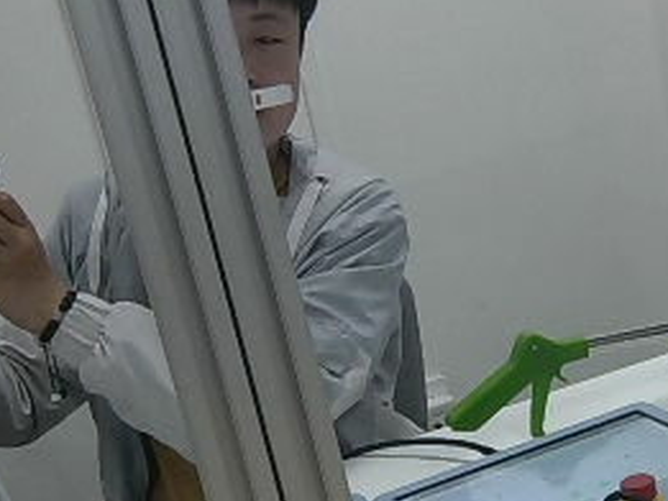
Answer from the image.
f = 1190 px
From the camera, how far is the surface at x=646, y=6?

That's 272.3 cm.

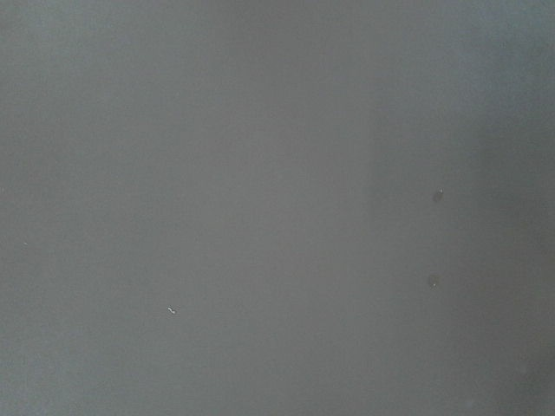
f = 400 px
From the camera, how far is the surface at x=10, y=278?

That's 35.1 cm.

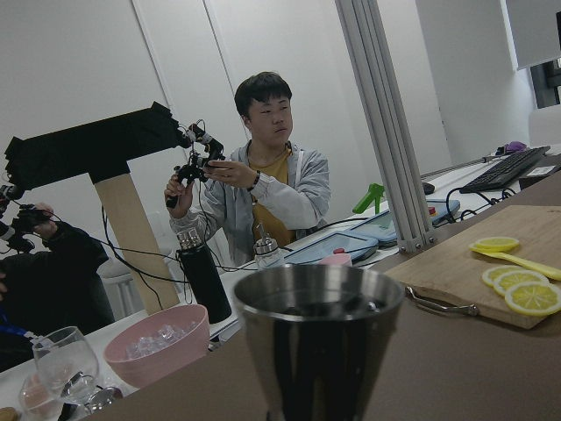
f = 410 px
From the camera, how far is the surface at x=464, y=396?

That's 36.7 cm.

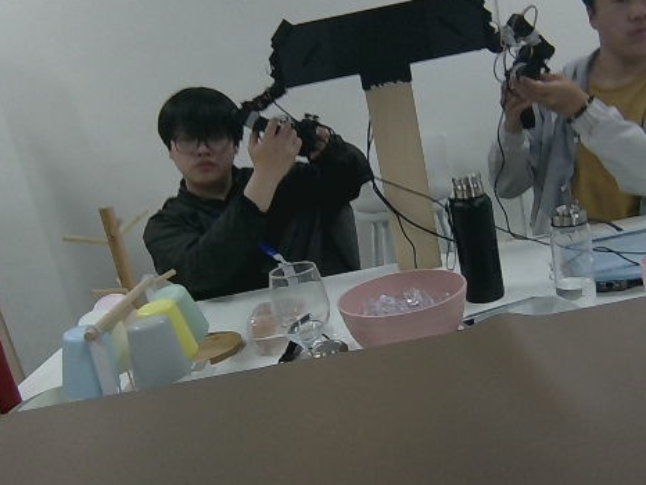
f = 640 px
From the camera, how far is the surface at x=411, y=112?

That's 128.7 cm.

